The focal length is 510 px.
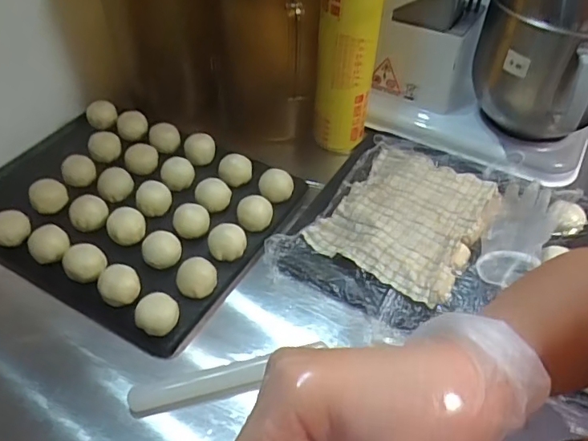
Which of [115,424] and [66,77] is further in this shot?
[66,77]

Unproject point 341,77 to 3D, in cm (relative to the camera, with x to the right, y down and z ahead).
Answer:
(7.0, -21.2, 75.1)

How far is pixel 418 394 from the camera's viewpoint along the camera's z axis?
0.179 meters

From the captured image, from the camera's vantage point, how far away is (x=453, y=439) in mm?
176

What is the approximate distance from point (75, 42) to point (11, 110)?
23.0 centimetres

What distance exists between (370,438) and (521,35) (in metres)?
0.673

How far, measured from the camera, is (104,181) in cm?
77.8

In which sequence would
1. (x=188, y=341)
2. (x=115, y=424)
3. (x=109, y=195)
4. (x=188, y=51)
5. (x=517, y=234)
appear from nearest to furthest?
(x=115, y=424), (x=188, y=341), (x=517, y=234), (x=109, y=195), (x=188, y=51)

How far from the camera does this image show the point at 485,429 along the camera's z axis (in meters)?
0.182

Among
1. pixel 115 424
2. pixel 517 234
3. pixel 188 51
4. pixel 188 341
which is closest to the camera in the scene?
pixel 115 424

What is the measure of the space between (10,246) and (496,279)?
65.7cm

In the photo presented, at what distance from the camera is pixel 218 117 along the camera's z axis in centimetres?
93.7

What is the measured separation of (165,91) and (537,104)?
624 mm

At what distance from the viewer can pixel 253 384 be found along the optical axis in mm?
564

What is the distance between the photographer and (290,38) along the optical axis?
0.740 meters

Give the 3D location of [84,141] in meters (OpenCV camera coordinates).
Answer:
(-0.345, -0.130, 0.829)

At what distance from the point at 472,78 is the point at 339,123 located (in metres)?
0.221

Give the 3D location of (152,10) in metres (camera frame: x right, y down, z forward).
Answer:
(-0.241, -0.360, 0.861)

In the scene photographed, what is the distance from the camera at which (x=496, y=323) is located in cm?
20.9

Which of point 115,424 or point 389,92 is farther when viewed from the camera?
point 389,92

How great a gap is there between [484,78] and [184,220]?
49.6 cm

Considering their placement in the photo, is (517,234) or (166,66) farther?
(166,66)

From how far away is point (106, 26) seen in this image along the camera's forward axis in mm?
855
